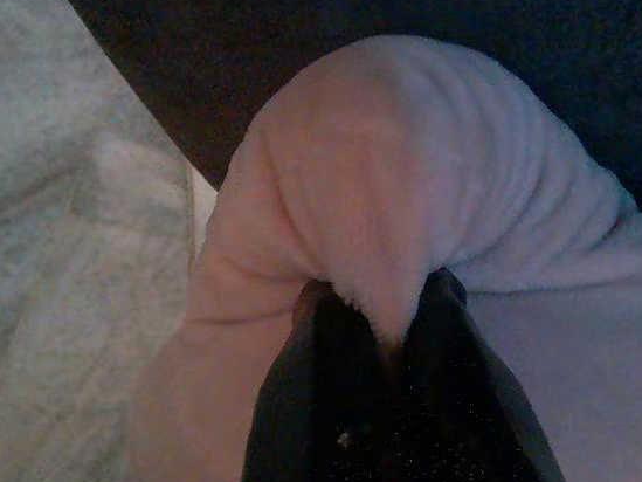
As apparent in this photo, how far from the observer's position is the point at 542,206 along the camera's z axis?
10.1 centimetres

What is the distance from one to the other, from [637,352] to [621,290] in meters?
0.015

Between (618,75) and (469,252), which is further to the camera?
(618,75)

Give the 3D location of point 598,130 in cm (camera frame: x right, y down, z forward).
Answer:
(7.0, -2.8, 11.7)

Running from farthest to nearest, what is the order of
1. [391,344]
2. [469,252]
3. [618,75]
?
[618,75], [469,252], [391,344]

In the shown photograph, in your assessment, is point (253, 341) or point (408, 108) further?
point (253, 341)

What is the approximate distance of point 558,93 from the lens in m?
0.112

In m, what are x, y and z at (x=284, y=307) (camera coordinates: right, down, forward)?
(-0.008, 0.014, 0.103)

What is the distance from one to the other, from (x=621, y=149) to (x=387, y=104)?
80 millimetres

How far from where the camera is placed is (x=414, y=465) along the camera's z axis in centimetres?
6.4

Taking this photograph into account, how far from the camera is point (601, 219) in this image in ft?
0.352

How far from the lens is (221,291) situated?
4.56 inches

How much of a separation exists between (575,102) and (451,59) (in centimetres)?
4.6

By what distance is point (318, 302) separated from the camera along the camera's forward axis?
7.4 cm

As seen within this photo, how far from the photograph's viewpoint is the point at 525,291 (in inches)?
4.14

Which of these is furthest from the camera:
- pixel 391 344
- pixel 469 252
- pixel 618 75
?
pixel 618 75

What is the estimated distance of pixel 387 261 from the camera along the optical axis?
0.231 feet

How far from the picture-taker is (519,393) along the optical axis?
0.211ft

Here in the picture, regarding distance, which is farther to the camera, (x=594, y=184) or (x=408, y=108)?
(x=594, y=184)

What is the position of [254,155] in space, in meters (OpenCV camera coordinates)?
(-0.013, -0.017, 0.097)

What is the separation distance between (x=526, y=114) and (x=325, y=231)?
0.050m

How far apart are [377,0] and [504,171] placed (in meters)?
0.049
